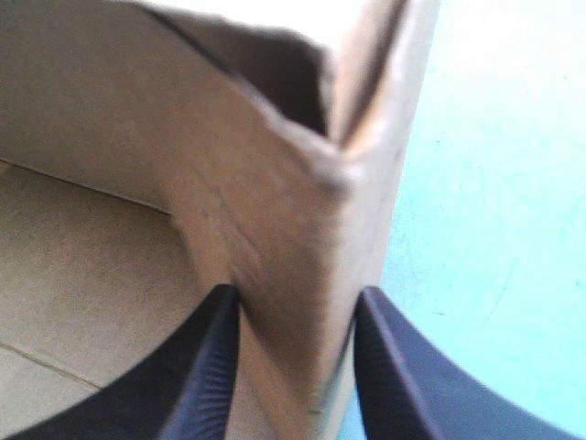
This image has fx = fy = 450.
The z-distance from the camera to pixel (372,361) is 9.9 centimetres.
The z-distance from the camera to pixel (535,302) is 23.1 centimetres.
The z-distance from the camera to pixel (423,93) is 33.1 centimetres.
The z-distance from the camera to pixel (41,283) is 24.4 centimetres.
